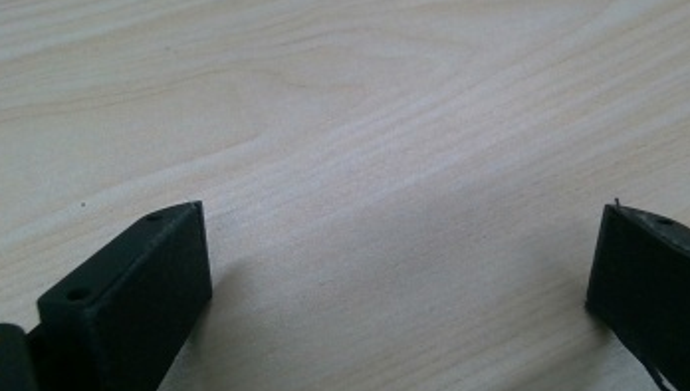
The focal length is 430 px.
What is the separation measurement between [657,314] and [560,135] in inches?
2.49

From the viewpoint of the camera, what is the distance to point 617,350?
0.094m

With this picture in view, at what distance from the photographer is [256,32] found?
0.142 meters

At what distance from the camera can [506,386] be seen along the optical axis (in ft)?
0.301

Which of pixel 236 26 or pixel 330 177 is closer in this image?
pixel 330 177

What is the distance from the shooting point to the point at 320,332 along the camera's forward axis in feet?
0.320

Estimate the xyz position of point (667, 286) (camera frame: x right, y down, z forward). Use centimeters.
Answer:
(5.1, 1.5, 6.6)

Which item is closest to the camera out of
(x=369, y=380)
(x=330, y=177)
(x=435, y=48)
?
(x=369, y=380)

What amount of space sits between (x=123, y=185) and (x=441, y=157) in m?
0.086

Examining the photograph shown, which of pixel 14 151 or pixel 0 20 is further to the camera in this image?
pixel 0 20

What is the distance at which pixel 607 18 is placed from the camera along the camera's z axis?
0.457 ft

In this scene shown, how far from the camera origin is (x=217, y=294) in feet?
0.337

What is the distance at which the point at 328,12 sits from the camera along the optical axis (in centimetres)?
14.5

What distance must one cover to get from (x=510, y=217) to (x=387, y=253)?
0.033 m

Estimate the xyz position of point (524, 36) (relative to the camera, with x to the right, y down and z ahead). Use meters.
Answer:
(0.058, -0.051, 0.137)

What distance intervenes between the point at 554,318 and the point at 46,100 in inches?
6.04

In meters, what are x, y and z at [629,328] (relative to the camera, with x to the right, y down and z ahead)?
(0.052, 0.024, 0.075)

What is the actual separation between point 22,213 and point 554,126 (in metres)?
0.146

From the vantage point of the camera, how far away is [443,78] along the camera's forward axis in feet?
0.427

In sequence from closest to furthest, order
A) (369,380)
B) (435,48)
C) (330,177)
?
(369,380), (330,177), (435,48)

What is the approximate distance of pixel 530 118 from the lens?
0.122 m
